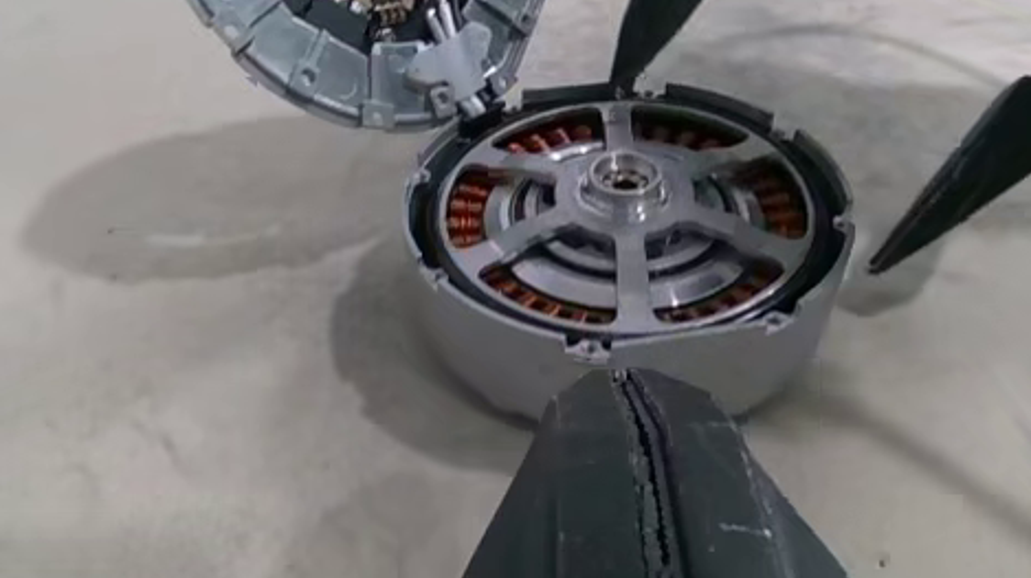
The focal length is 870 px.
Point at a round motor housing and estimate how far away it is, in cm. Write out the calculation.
Position in the image: (594, 229)
Opposite edges: (415, 257), (850, 243)
Size in pixels = sqrt((850 - 415)^2 + (257 - 243)^2) = 435 px
Physical size ≈ 8.7 cm
Depth = focal length * physical size / size in pixels = 870 * 8.7 / 435 = 17.4 cm
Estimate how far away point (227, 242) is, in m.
0.218
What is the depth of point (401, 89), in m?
0.196
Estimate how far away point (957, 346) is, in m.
0.189
